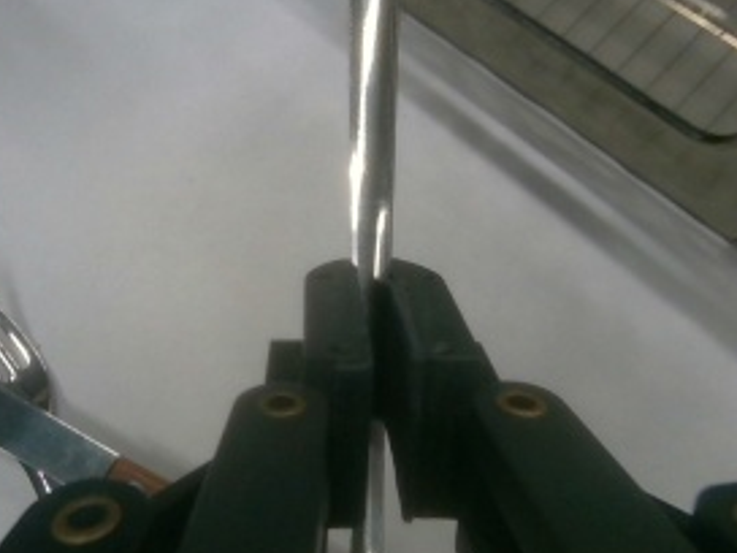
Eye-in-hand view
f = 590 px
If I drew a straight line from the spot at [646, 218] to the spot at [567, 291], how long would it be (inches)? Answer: ~1.3 in
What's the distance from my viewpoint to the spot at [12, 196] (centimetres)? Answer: It's roughly 18.7 cm from the lens.
